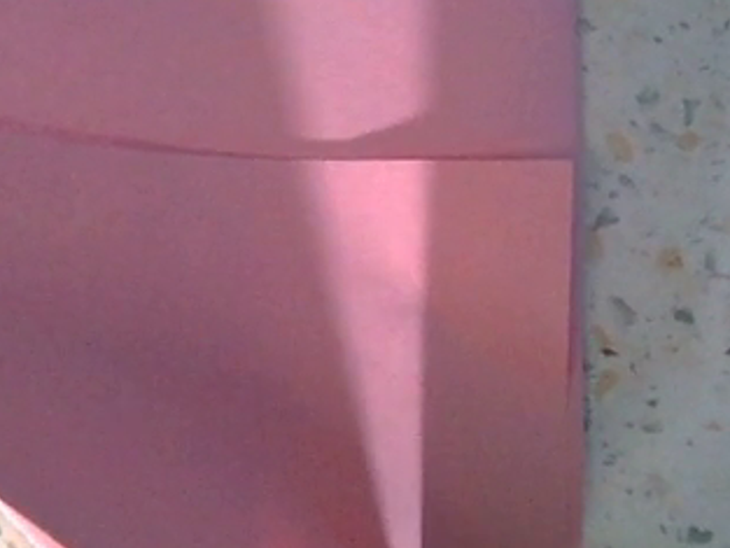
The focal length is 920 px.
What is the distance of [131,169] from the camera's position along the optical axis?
92 millimetres

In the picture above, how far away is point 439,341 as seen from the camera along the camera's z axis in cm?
9.0

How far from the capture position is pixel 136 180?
0.092 m

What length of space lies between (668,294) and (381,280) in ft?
0.100

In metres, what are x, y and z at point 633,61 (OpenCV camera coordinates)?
(0.029, -0.023, 0.099)

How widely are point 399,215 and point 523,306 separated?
15mm

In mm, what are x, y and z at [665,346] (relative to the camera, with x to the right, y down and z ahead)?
(31, 8, 95)

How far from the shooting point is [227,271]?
3.57 inches

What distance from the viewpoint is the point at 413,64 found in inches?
3.65

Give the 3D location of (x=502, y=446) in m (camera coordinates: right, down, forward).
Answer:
(0.013, 0.017, 0.090)

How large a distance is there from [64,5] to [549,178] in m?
0.053

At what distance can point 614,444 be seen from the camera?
9.5cm

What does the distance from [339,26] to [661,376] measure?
4.9cm

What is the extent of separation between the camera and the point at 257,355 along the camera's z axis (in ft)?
0.295

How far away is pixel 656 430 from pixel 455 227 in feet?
0.098

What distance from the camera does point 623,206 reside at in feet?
0.319

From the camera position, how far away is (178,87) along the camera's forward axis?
0.306 ft
